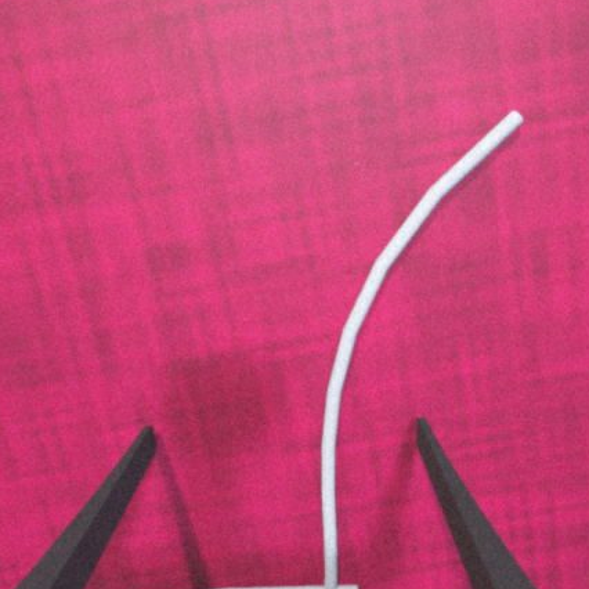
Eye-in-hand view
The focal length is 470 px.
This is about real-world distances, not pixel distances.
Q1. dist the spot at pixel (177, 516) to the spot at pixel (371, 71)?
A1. My estimate is 15.5 centimetres.

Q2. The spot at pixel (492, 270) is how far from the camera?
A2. About 14.1 centimetres.

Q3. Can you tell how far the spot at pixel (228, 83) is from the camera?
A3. 13.1 centimetres, roughly.

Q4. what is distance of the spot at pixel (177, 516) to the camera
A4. Roughly 16.2 centimetres.

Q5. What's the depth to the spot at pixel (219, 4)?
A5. The depth is 12.6 centimetres.

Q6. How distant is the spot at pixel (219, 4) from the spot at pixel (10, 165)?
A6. Estimated: 7.5 centimetres.

